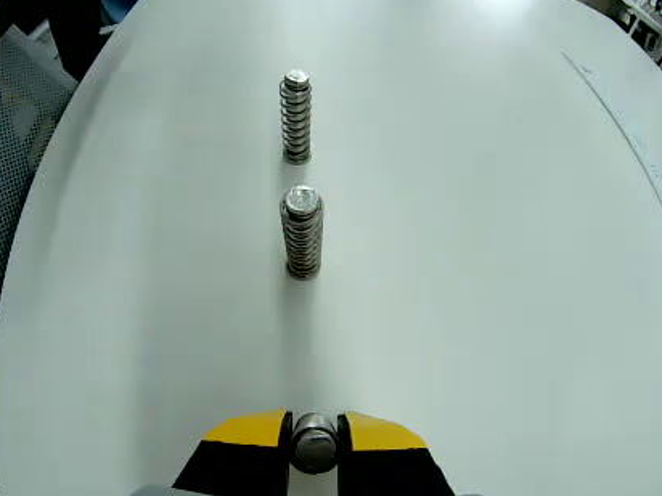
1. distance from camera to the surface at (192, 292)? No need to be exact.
16 cm
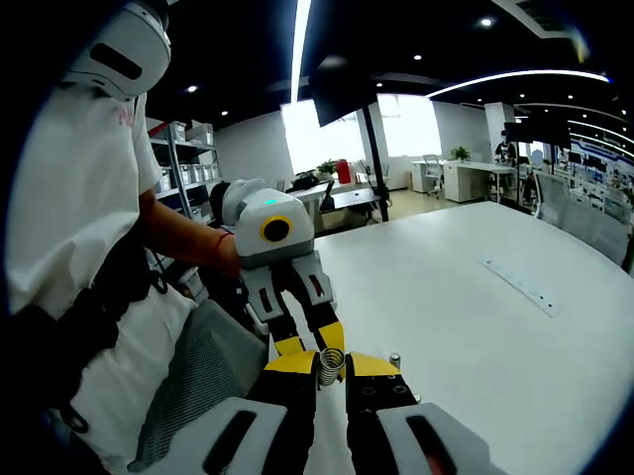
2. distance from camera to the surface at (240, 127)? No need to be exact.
348 cm
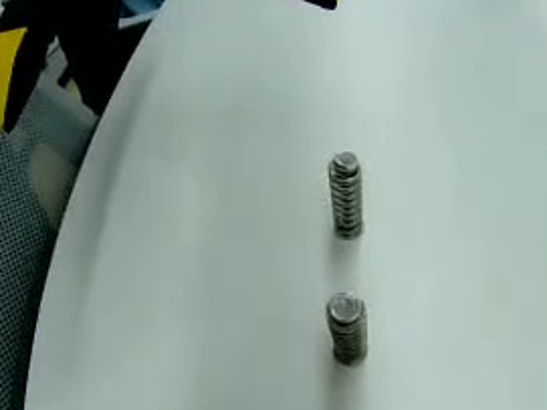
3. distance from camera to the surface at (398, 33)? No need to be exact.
35 cm
